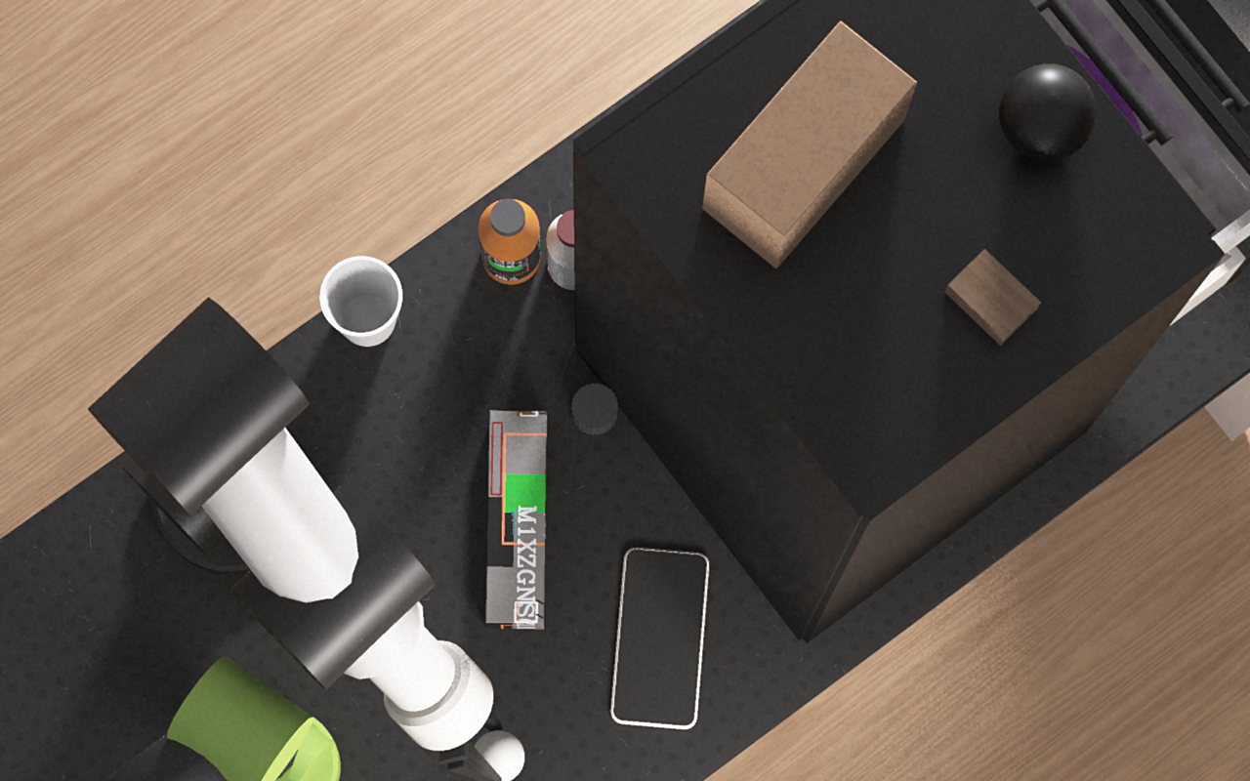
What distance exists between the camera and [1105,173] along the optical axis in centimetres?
226.3

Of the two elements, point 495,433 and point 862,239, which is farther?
point 495,433

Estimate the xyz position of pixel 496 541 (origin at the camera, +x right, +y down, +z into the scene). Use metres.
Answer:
(-0.111, 0.131, 2.813)

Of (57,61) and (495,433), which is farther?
(57,61)

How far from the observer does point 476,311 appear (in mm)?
2894

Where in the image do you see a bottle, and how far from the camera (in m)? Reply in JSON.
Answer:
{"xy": [510, 241], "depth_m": 2.789}

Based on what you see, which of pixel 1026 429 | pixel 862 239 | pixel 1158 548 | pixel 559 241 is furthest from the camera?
pixel 1158 548

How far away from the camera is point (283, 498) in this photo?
2327 millimetres

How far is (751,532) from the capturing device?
267.7cm

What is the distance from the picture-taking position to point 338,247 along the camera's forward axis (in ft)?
12.43

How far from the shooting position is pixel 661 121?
89.25 inches

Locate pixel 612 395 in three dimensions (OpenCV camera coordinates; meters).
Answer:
(-0.011, 0.005, 2.850)

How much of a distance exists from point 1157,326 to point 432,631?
0.76 meters

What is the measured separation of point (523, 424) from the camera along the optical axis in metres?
2.83

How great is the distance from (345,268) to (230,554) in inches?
10.47

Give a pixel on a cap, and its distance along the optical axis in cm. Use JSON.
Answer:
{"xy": [595, 409], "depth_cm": 284.7}

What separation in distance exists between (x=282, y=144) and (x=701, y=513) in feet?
3.73

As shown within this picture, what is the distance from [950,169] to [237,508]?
1.832 ft

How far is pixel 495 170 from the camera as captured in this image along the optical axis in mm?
3809
